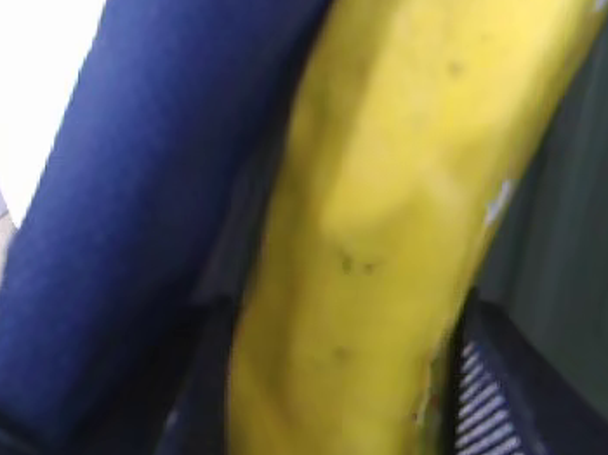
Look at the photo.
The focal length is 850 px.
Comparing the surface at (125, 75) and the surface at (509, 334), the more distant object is the surface at (509, 334).
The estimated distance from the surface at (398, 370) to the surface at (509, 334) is 17 mm.
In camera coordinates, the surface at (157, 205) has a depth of 86 mm.
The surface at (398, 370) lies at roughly 97 mm from the camera.
